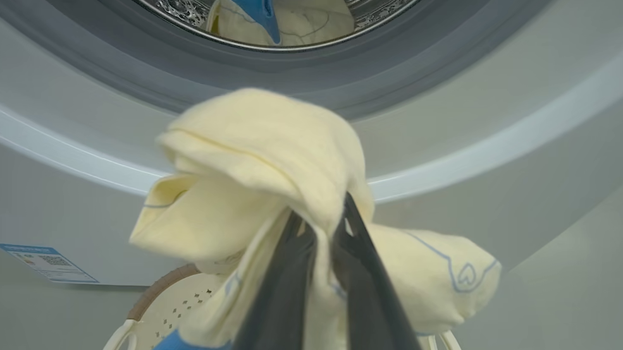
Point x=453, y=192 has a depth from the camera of 25 centimeters.
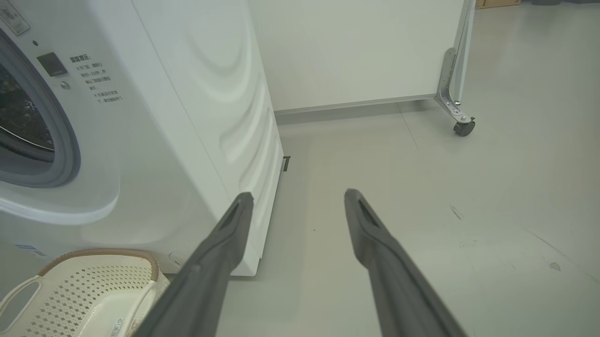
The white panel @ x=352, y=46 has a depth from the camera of 74 centimeters.
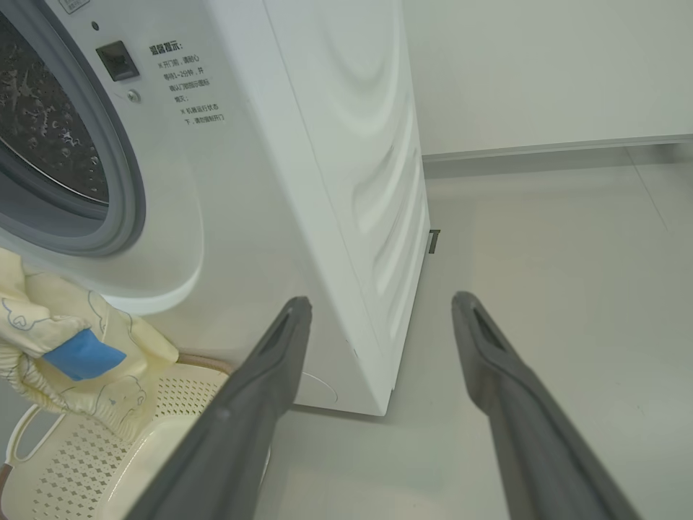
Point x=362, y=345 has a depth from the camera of 39 centimeters.
